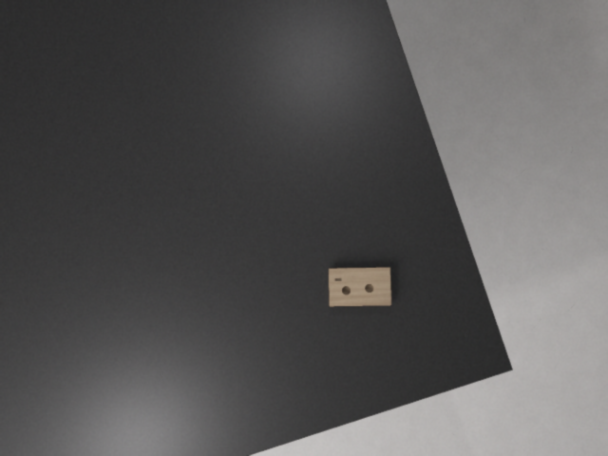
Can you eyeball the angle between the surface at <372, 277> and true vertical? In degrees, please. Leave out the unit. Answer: 90
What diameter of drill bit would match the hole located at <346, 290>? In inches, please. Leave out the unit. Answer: 0.6
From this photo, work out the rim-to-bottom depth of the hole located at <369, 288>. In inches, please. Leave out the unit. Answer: 0.4
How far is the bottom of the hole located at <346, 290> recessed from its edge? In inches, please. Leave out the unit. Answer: 0.4
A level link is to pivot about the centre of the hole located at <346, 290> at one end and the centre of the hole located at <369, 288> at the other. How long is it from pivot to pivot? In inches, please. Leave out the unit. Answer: 1.4
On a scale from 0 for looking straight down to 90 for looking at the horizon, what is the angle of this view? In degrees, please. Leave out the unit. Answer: 6
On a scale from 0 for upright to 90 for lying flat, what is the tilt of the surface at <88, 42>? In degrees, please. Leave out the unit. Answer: 90
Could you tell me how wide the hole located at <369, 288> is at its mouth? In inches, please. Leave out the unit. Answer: 0.5
